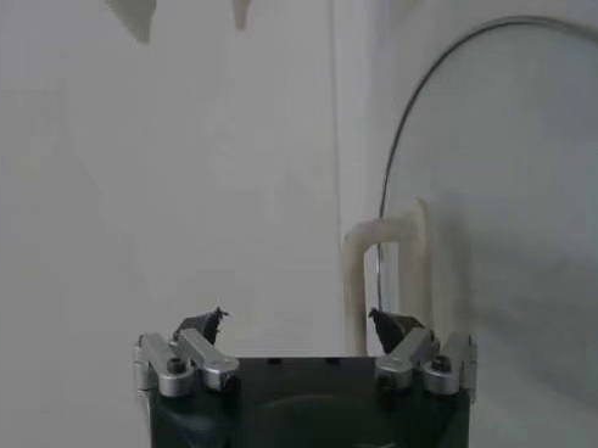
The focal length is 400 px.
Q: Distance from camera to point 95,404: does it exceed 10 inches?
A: Yes
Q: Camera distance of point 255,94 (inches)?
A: 21.8 inches
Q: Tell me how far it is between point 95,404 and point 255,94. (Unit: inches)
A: 18.1 inches
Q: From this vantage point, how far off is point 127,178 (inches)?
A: 20.1 inches
